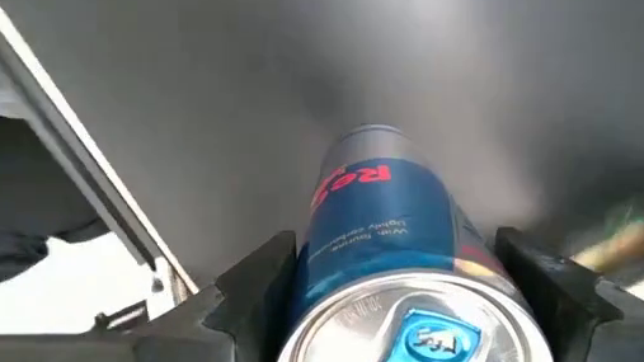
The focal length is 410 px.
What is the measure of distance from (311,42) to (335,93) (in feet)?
0.114

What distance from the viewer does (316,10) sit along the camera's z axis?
9.82 inches

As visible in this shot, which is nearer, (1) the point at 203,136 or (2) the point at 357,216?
(2) the point at 357,216

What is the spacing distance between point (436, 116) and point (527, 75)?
0.217ft

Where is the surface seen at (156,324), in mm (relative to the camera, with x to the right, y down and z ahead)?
(-25, 21, 63)

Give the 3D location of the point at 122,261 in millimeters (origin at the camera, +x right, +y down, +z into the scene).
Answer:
(-147, 59, 311)

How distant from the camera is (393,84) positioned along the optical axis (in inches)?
10.45

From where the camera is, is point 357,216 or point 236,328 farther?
point 357,216

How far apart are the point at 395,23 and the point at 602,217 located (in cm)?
21.5

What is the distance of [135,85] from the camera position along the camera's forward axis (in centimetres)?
26.2

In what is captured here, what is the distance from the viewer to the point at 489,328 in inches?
3.08

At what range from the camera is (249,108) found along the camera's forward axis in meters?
0.268

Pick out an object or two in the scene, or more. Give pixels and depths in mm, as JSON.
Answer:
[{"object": "blue soda can", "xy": [377, 255], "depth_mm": 81}]

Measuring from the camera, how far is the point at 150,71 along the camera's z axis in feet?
0.849

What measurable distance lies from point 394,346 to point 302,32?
0.215 m

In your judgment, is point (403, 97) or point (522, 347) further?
point (403, 97)

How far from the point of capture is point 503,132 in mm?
278

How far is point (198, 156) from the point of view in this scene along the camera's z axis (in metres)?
0.279
